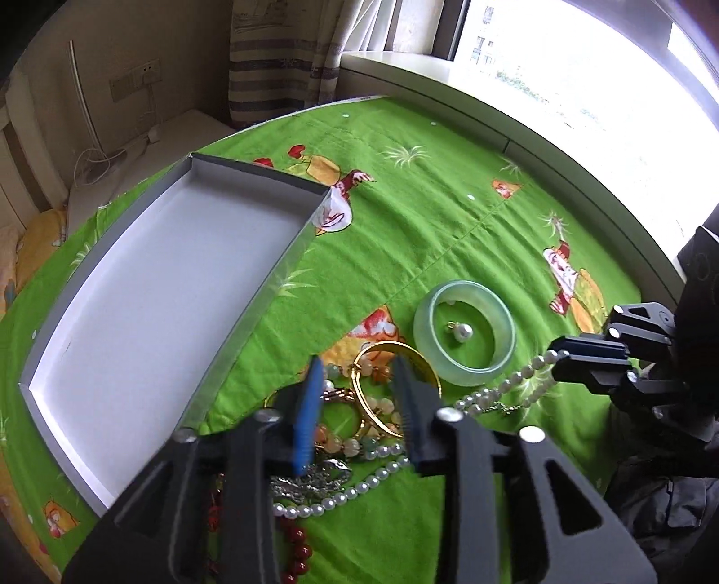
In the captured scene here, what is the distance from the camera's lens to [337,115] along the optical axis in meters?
0.35

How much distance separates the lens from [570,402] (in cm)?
16.9

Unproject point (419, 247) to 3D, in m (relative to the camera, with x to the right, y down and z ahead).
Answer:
(0.052, -0.041, 0.227)

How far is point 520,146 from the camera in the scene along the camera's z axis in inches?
13.50

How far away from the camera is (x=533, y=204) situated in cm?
30.2

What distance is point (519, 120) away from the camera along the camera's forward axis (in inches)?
12.58

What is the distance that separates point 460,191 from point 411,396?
0.869 feet

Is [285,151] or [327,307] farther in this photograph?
[285,151]

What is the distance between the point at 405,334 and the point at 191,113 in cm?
95.6

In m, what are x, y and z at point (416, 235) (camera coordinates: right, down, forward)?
(0.050, -0.052, 0.231)

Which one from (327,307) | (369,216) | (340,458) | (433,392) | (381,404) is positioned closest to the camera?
(433,392)

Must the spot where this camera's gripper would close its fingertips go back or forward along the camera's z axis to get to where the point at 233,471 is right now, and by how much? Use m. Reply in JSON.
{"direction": "back", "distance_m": 0.079}

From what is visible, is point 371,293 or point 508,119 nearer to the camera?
point 371,293

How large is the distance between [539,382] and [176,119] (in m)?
1.06

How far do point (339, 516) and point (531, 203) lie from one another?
390 mm

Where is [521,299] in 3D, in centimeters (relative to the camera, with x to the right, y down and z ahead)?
(14.4, 0.4, 21.4)

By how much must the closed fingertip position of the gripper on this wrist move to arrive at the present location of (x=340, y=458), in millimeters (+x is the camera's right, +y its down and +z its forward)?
(-9, 54, 2)

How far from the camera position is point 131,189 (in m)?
0.23

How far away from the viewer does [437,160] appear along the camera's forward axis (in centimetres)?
31.4

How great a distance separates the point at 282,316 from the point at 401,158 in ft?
0.79

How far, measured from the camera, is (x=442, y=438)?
0.07 meters

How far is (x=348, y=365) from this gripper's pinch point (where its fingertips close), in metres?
0.04

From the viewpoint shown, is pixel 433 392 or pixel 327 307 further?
pixel 327 307

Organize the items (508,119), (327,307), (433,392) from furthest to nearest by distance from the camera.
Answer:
(508,119) > (327,307) > (433,392)

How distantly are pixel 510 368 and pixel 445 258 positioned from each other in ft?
0.35

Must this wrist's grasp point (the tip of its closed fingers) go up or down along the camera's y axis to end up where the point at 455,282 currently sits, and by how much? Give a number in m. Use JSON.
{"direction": "up", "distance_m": 0.044}

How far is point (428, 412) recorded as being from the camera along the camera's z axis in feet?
0.26
